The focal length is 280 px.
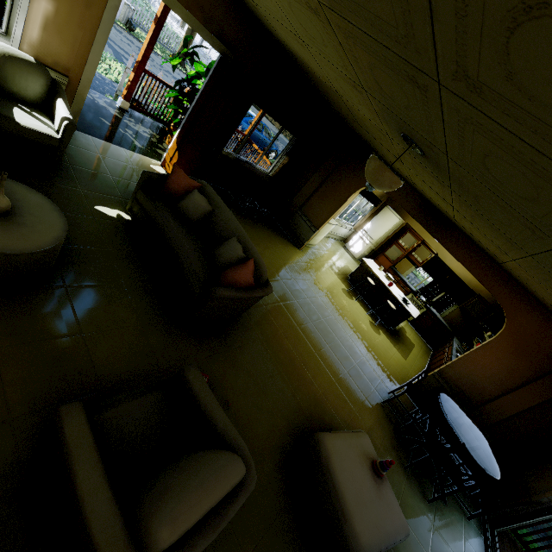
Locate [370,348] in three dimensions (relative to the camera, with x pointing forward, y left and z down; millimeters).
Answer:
(5930, -2029, 1566)

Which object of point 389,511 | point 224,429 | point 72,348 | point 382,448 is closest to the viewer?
point 224,429

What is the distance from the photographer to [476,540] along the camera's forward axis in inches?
151

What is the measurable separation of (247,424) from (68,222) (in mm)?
2784

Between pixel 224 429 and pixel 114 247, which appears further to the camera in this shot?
pixel 114 247

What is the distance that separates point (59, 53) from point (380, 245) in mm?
10270

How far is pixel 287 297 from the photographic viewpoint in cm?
503

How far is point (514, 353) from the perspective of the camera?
488cm

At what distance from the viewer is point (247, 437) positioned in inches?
102

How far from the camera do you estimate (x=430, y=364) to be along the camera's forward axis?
7516 mm

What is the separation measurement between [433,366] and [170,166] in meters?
7.66

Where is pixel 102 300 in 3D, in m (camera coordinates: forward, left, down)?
(2.56, 1.61, 0.23)

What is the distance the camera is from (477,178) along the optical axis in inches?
81.4

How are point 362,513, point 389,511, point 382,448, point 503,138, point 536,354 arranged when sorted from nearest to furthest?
point 503,138, point 362,513, point 389,511, point 382,448, point 536,354

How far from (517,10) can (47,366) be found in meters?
2.88

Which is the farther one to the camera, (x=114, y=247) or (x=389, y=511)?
(x=114, y=247)

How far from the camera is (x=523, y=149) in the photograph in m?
1.24

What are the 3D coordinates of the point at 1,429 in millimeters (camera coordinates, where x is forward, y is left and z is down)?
(1596, 1588, 890)

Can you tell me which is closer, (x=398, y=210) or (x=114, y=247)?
(x=114, y=247)

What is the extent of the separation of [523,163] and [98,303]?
316cm

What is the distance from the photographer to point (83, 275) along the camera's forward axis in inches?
103

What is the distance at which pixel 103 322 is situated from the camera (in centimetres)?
244

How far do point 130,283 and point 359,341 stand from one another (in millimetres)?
4574
